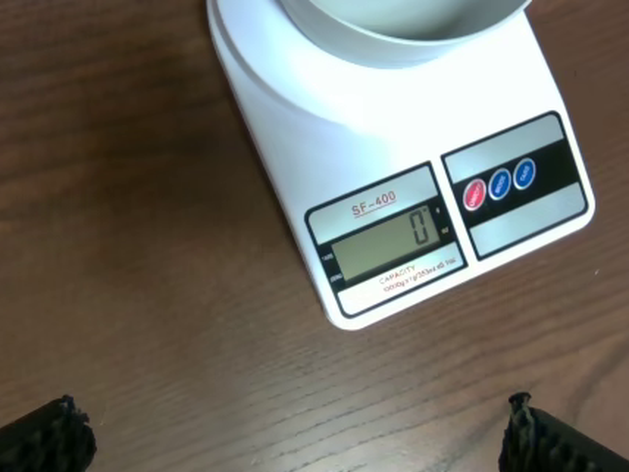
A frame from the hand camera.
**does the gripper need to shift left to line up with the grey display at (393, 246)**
nope

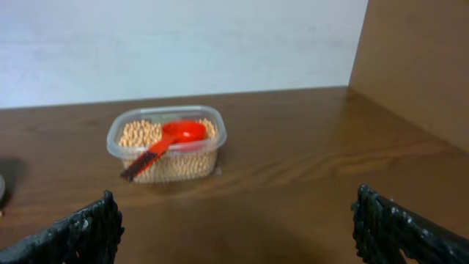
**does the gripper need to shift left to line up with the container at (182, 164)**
yep

